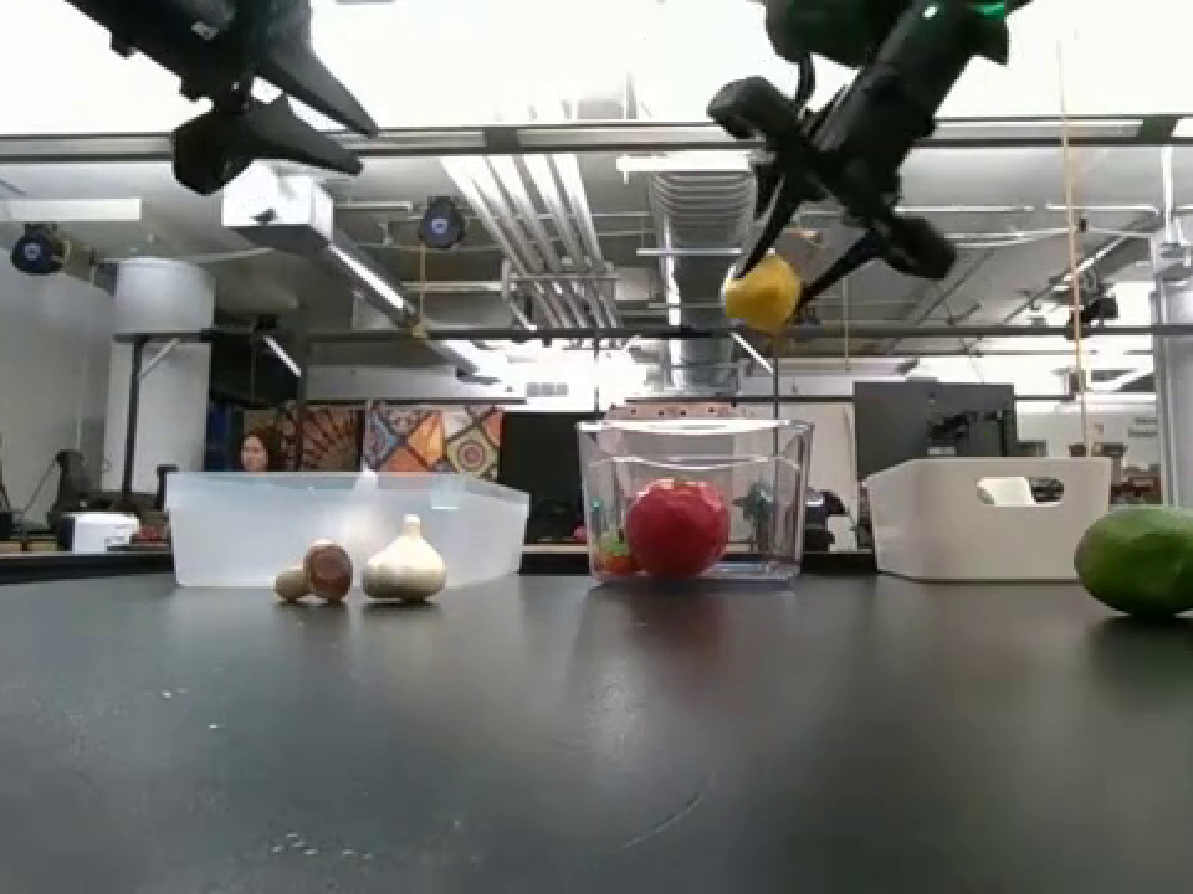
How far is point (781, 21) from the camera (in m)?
0.542
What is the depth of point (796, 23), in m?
0.536
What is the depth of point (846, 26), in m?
0.515
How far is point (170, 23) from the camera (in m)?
0.466
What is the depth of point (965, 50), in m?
0.501
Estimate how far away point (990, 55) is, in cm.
51.3
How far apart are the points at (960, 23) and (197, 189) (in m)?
0.499
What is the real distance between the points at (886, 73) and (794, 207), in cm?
9.8
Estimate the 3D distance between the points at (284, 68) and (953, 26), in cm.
39.8
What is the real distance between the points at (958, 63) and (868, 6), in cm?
7.0
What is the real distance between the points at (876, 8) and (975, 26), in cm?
6.3
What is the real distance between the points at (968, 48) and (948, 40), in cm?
1.7
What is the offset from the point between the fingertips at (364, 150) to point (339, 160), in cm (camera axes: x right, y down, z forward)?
-1.7, 0.6, 0.1
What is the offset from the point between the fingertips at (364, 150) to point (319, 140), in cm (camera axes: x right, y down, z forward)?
-3.0, -0.7, 0.3
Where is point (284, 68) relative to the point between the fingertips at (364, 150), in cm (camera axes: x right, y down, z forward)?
-2.6, -2.8, -5.4
